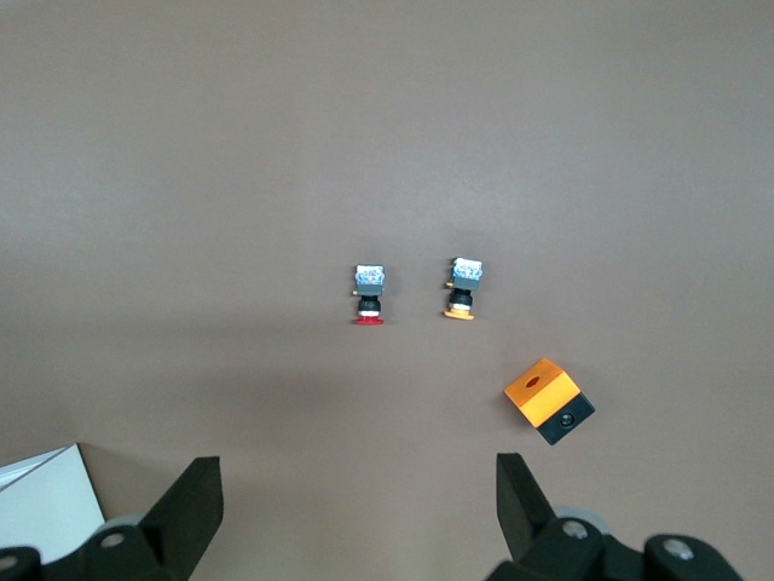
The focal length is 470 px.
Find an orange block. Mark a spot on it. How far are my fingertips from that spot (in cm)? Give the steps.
Where the fingertips would meet: pixel (359, 462), depth ≈ 16.4 cm
Orange block: pixel (544, 390), depth ≈ 56.5 cm
Ahead = object depth - fingertip depth = 56.5 - 16.4 = 40.1 cm
Right of the fingertips ≈ 19.8 cm
Down from the fingertips ≈ 5.9 cm
Total distance = sqrt(ahead^2 + right^2 + down^2) = sqrt(40.1^2 + 19.8^2 + 5.9^2) = 45.1 cm
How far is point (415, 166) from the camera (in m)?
0.607
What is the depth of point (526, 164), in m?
0.610
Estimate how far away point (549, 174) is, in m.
0.612
